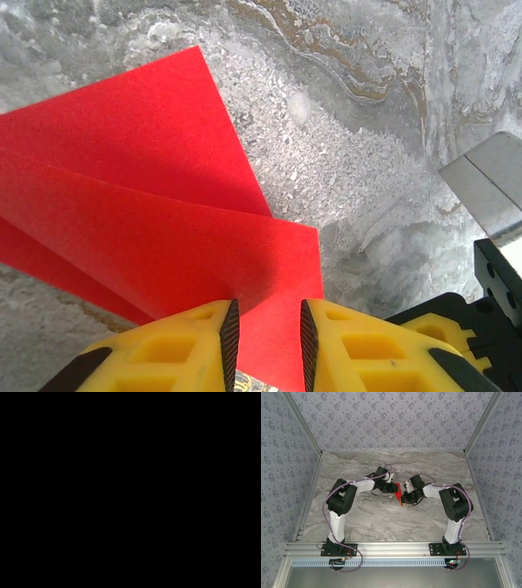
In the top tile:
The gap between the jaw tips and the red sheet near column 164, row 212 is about 42 mm.
